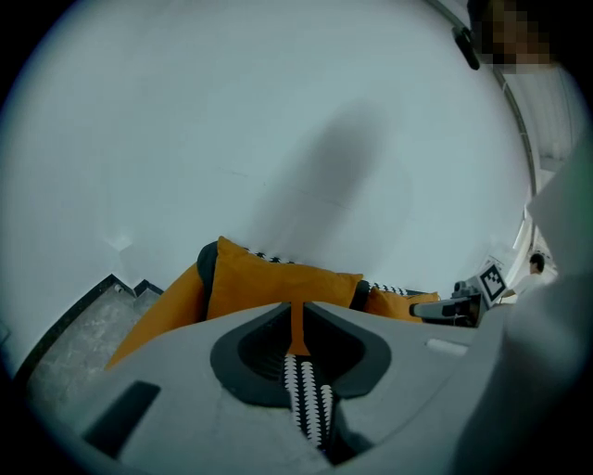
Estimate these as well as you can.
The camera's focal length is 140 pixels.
Q: What depth does the camera see point (419, 271) at in meters? Roughly is fine. Digits only.
A: 0.66
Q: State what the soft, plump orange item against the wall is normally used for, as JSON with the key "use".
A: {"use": "supporting someone's back or adding comfort while sitting"}
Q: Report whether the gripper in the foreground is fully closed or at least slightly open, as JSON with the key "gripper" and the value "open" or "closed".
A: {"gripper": "open"}
Q: how far away is the smaller cushion seen at (394, 301) from point (190, 131)
[meters] Roughly is fine. Digits only.
A: 1.07
Q: What's the difference between how far the smaller cushion seen at (394, 301) is and how far point (193, 128) is from the camera in meters? Roughly is fine. Digits only.
A: 0.10
Q: the depth at point (190, 131) in meters? Roughly is fine. Digits only.
A: 0.39
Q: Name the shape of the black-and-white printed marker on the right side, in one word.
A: Square
